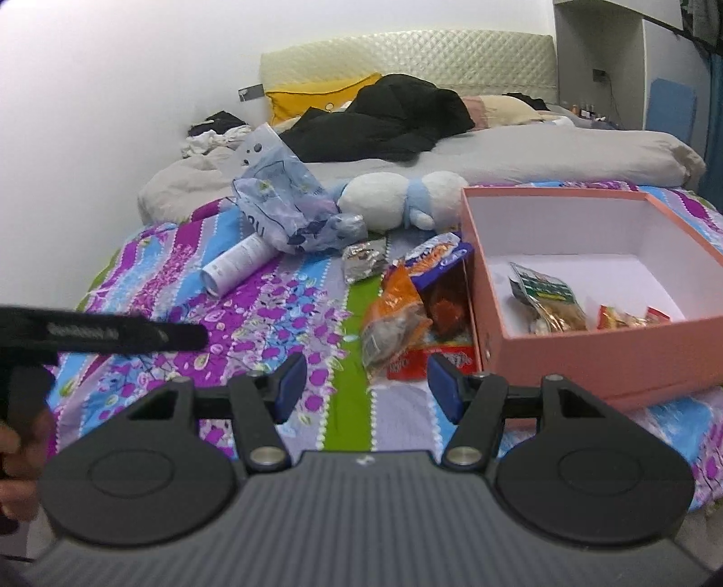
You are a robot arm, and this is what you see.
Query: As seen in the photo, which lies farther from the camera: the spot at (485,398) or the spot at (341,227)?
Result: The spot at (341,227), by depth.
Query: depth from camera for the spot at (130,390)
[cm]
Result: Its depth is about 34.6 centimetres.
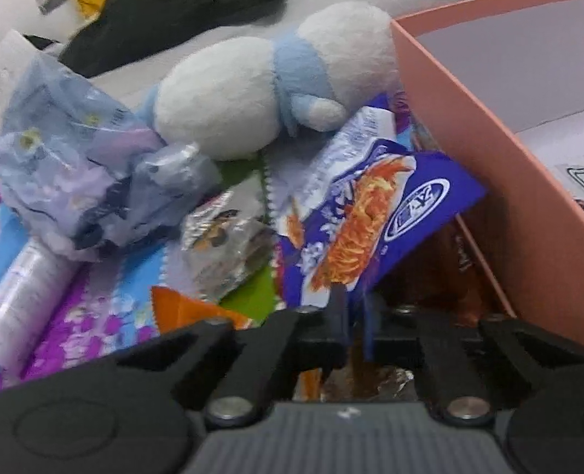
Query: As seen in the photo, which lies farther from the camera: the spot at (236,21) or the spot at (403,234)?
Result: The spot at (236,21), by depth.
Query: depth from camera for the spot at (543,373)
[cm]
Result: Its depth is about 5.9 centimetres.
